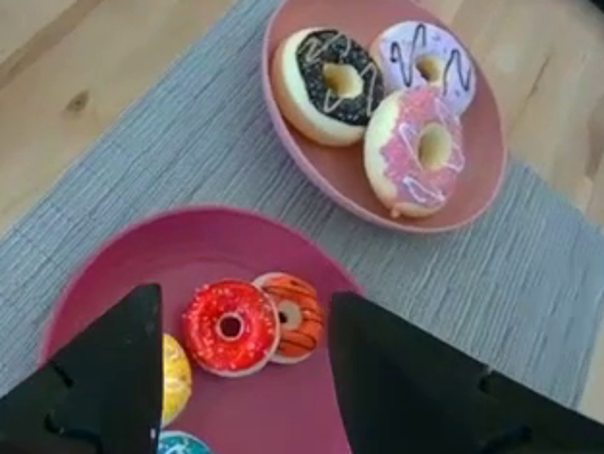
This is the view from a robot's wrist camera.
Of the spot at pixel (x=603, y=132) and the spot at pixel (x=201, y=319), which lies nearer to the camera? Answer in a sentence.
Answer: Comparing how far the spot at pixel (x=603, y=132) and the spot at pixel (x=201, y=319) are from the camera, the nearer is the spot at pixel (x=201, y=319).
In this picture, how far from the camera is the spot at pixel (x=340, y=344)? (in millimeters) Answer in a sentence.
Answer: The distance between the lens and the spot at pixel (x=340, y=344) is 103 mm.
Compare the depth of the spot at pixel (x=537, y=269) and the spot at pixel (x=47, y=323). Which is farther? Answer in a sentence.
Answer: Looking at the spot at pixel (x=537, y=269) and the spot at pixel (x=47, y=323), the one further back is the spot at pixel (x=537, y=269).
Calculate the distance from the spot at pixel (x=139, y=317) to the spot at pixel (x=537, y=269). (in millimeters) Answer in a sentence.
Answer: The actual distance between the spot at pixel (x=139, y=317) and the spot at pixel (x=537, y=269) is close to 465 mm.
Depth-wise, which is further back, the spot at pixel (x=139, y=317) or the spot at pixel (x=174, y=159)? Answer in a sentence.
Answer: Seen from the camera, of the spot at pixel (x=139, y=317) and the spot at pixel (x=174, y=159) the further one is the spot at pixel (x=174, y=159).
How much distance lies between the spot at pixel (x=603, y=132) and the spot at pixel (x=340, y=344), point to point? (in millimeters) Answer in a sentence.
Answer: The spot at pixel (x=603, y=132) and the spot at pixel (x=340, y=344) sit about 594 mm from each other.
